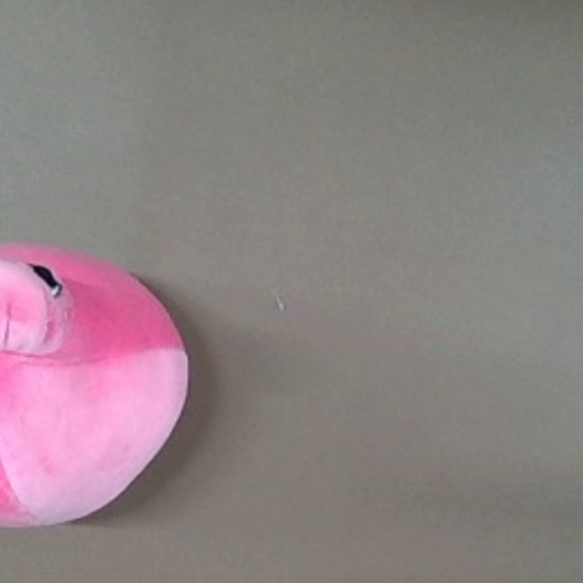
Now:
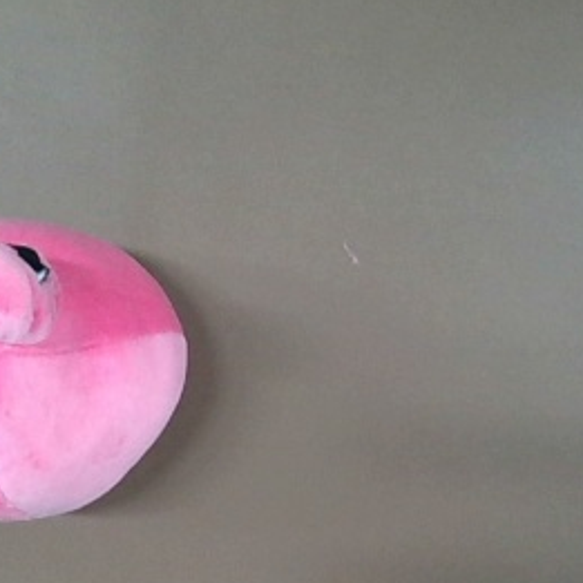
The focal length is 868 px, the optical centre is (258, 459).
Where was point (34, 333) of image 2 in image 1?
[48, 344]
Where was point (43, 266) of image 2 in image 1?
[56, 283]
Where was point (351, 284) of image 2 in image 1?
[343, 306]
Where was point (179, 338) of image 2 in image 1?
[181, 354]
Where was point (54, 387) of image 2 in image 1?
[65, 396]
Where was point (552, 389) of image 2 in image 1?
[534, 404]
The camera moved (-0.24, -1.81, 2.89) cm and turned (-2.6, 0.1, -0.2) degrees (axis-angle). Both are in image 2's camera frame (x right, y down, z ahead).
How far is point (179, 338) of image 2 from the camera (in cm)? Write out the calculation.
Match in image 1: (181, 354)
Lens distortion: small
Corrected for the turn = (181, 354) rotated by (2.6, -0.1, 0.2) degrees = (179, 313)
Parallax in y = 313 - 338 = -25 px
Pixels from centre = 313 - 459 = -146 px
Depth = (focal length * move down - pixels from centre * move ahead) / parallax = (868 * (-1.81) - (-146) * 2.89) / (-25) = (-1571.08 - (-421.94)) / (-25) = -1149.14 / (-25) = 46.0 cm
